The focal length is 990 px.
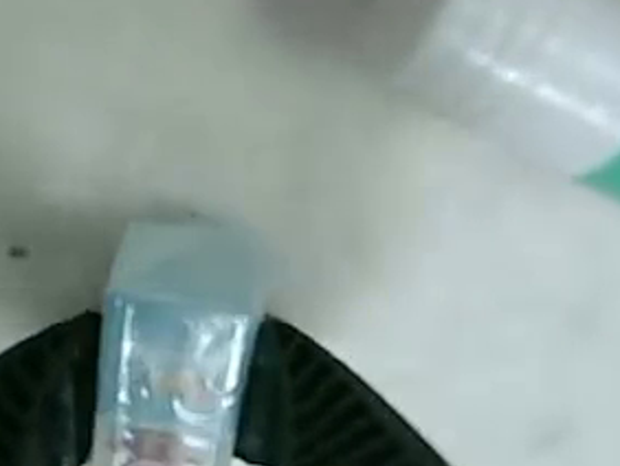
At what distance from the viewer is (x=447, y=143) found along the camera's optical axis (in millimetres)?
115

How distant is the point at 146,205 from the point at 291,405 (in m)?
0.029

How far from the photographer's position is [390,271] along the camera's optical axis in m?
0.122

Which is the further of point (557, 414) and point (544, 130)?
point (557, 414)

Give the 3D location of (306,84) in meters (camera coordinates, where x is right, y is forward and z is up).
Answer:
(0.000, 0.111, 0.017)

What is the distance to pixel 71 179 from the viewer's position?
0.371 feet

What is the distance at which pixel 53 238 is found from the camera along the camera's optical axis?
0.381 ft

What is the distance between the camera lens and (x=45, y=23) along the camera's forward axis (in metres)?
0.105

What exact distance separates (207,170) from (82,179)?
15mm

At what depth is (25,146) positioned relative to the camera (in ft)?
0.364

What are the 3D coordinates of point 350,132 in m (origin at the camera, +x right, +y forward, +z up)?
(0.005, 0.114, 0.011)

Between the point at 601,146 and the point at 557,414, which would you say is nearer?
the point at 601,146

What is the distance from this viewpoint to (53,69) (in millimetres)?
107

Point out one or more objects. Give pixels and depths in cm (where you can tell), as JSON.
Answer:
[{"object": "small clear case", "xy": [168, 350]}, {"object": "glue stick", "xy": [614, 64], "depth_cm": 9.3}]

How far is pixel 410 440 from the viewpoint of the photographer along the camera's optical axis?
0.340 feet

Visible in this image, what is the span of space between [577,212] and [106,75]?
0.057 m

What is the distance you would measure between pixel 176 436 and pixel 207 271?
0.062 feet
